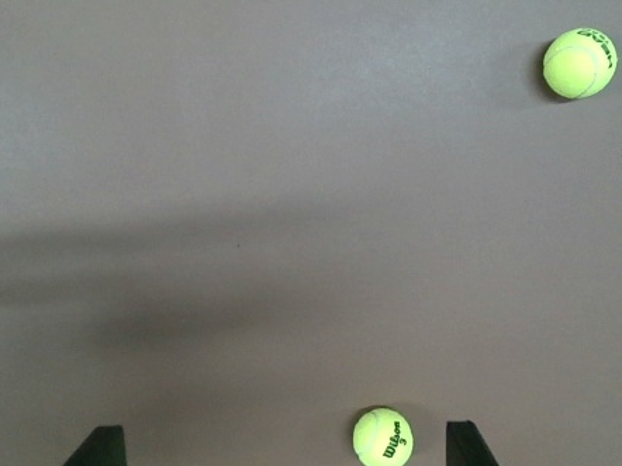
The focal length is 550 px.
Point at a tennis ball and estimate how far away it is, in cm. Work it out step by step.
Location: (580, 58)
Opposite edges: (580, 28), (580, 97)
Size in the image = 97 - 28 = 69 px
Real size ≈ 6.5 cm
Depth = focal length · real size / size in the image = 550 · 6.5 / 69 = 51.8 cm
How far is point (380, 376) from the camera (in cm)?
64.3
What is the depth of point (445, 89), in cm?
58.1
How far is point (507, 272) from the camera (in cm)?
61.8
